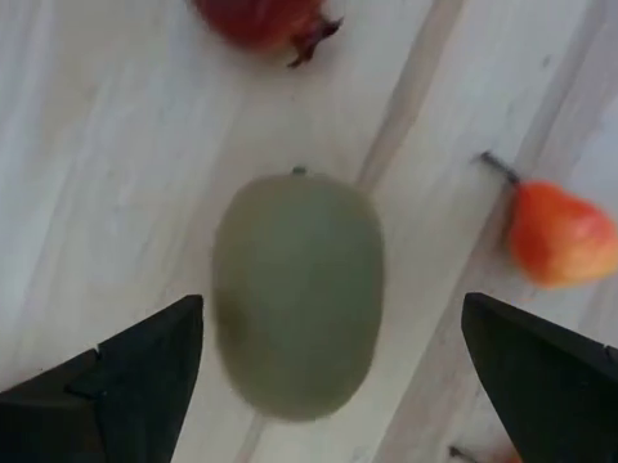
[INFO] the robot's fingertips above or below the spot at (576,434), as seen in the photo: Above.
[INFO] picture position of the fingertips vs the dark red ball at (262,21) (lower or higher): Lower.
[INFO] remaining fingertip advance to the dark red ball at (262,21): 2 centimeters.
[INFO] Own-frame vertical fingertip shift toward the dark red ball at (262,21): Up.
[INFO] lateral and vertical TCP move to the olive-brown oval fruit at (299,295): 1 centimeter to the left / 1 centimeter up.
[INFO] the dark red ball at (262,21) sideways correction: 2 centimeters to the left.
